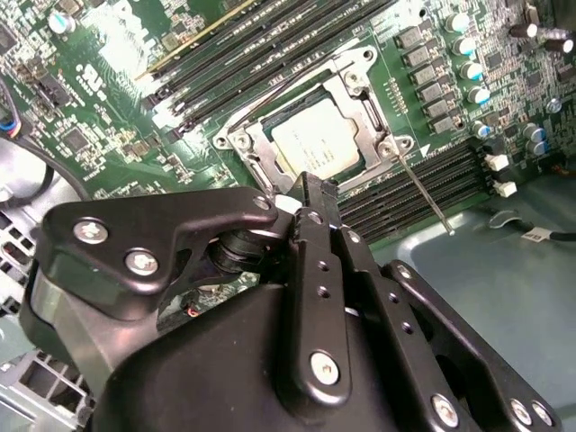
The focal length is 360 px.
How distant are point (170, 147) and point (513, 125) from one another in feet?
0.664

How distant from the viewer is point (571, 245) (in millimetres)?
181

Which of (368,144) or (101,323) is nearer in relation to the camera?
(101,323)

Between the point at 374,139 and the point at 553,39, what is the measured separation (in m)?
0.102

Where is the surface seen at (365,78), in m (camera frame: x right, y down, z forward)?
(0.042, -0.072, 0.190)

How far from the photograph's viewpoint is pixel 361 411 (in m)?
0.066

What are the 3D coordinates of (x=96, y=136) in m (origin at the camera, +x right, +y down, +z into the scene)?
(-0.112, -0.046, 0.208)

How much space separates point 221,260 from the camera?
0.108m

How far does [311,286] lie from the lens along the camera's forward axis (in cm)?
8.3

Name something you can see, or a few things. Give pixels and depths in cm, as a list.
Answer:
- cpu [315,148]: 20.4 cm

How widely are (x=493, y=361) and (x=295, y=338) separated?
0.060 m

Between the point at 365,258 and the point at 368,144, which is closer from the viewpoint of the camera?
the point at 365,258

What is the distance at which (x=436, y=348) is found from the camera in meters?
0.102

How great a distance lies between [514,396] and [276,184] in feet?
0.523

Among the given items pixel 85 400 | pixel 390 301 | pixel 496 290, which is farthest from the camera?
pixel 85 400

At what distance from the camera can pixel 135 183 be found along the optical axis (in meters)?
0.223

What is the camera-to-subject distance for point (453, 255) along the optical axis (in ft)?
0.718

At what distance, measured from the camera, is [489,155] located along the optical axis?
0.672 feet
